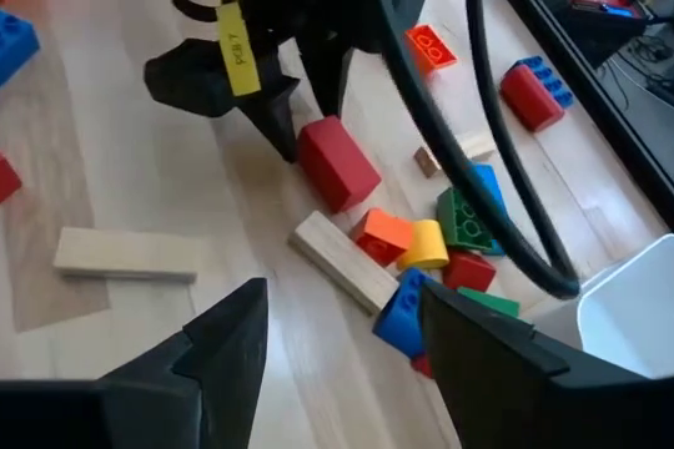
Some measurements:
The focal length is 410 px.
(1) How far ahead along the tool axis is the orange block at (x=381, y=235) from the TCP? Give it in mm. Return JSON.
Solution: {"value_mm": 145}
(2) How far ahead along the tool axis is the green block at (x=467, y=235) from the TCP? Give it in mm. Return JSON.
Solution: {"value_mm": 175}
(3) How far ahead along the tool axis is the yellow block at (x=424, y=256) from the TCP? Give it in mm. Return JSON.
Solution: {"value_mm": 156}
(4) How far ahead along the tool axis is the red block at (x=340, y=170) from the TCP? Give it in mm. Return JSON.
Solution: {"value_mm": 177}
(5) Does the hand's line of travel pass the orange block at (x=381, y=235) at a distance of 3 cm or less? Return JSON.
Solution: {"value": false}
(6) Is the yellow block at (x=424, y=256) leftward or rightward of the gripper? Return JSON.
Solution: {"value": "right"}
